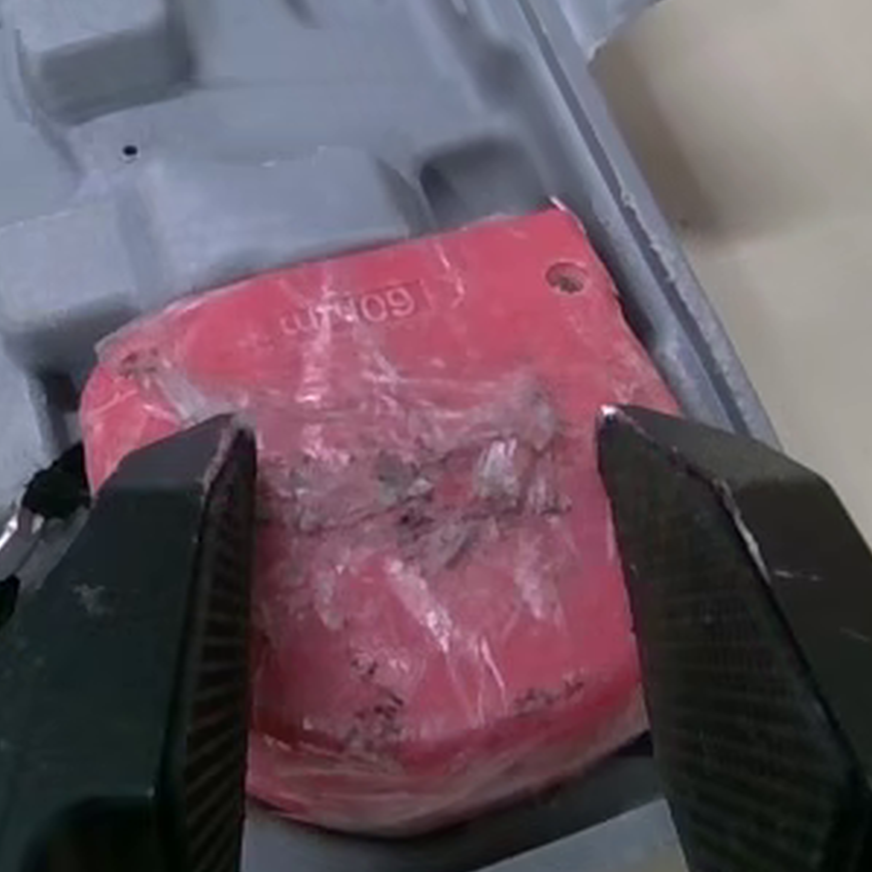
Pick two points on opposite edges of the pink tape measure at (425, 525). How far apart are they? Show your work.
Physical size ~ 5.7 cm
Opposite edges: (297, 267), (555, 784)
Apparent size = sqrt((555 - 297)**2 + (784 - 267)**2) = 578 px
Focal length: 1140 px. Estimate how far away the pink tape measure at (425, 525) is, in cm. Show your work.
Distance from the camera = focal length * physical size / apparent size = 1140 * 5.7 / 578 = 11.2 cm
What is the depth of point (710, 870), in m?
0.075
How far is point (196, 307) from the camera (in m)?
0.120
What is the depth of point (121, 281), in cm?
13.1
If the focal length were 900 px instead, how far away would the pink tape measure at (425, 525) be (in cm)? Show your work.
Distance from the camera = focal length * physical size / apparent size = 900 * 5.7 / 578 = 8.9 cm
